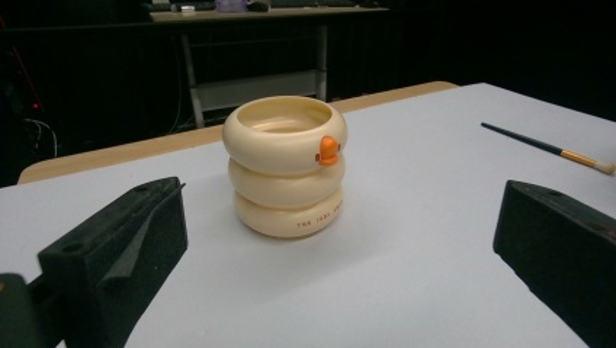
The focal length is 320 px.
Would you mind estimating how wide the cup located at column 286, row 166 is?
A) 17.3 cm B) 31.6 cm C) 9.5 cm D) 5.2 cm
C
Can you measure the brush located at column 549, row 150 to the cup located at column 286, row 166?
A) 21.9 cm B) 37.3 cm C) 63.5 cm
B
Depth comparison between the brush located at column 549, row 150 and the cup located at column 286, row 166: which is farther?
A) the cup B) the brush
B
